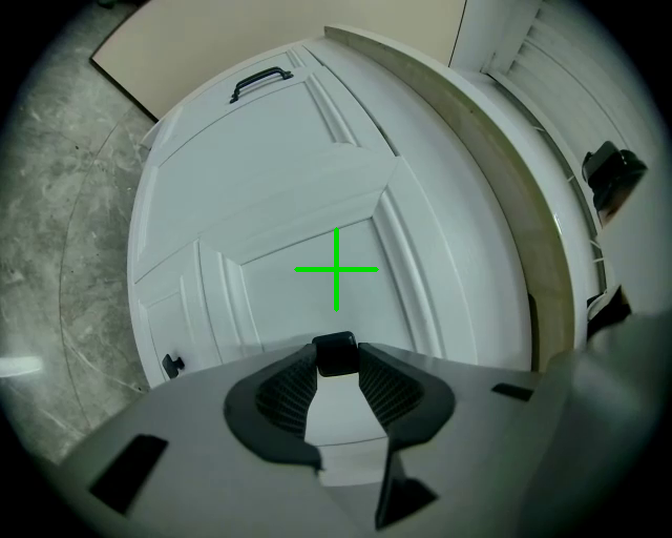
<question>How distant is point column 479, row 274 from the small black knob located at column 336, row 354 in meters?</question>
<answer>about 0.150 metres</answer>
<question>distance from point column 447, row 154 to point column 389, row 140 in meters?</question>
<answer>about 0.067 metres</answer>
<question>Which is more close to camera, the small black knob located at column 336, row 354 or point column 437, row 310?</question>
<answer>the small black knob located at column 336, row 354</answer>
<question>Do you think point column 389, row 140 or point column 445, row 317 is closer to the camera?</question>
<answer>point column 445, row 317</answer>
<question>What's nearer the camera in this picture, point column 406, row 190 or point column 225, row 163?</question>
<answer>point column 406, row 190</answer>
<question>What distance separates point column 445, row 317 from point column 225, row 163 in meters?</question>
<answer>about 0.305 metres</answer>
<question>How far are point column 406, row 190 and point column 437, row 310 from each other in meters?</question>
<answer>about 0.110 metres</answer>
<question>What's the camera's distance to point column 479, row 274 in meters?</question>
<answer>about 0.124 metres</answer>
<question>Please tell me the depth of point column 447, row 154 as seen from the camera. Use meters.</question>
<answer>about 0.129 metres</answer>
